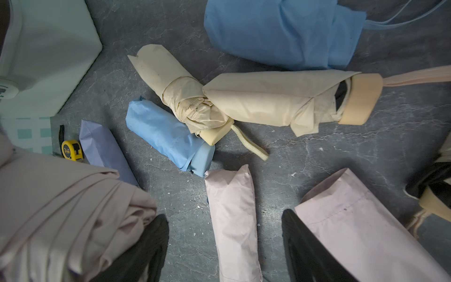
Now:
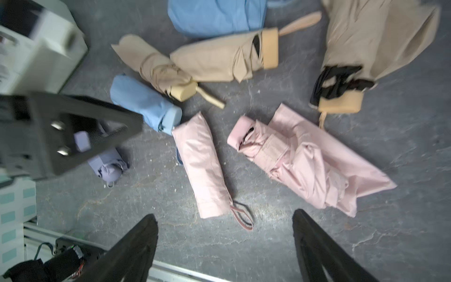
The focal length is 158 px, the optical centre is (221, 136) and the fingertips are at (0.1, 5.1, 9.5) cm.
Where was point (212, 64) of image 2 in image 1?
[262, 108]
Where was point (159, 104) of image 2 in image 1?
[186, 139]
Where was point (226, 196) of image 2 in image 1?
[258, 277]
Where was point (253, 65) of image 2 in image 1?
[324, 118]
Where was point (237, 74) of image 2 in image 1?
[297, 128]
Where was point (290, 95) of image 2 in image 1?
[371, 165]
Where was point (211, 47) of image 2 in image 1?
[265, 86]
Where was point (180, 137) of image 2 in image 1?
[216, 194]
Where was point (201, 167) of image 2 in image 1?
[236, 240]
